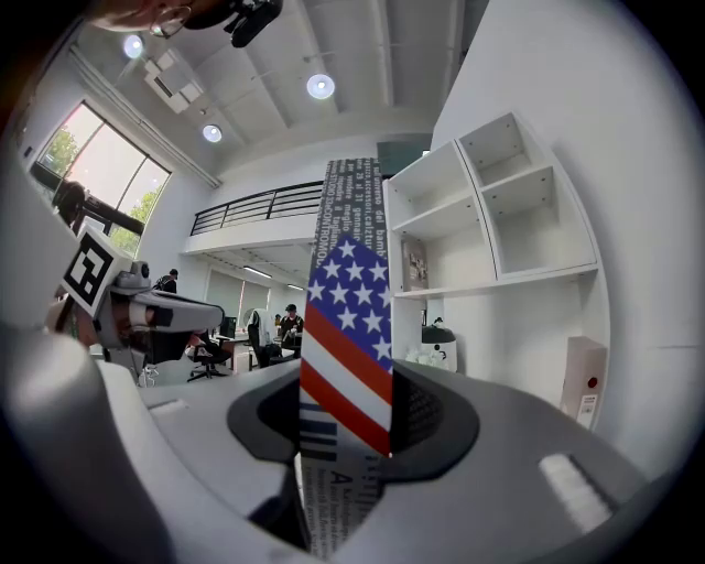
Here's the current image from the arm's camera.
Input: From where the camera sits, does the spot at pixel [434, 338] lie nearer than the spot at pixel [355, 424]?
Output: no
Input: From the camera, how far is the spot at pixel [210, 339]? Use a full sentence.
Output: In this image, the depth of the spot at pixel [210, 339] is roughly 1.98 m.
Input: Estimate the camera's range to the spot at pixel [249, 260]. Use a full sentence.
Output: The camera's distance to the spot at pixel [249, 260] comes out to 4.06 m.
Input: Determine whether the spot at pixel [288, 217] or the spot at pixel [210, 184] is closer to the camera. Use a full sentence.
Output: Between the spot at pixel [288, 217] and the spot at pixel [210, 184], the one closer to the camera is the spot at pixel [288, 217].
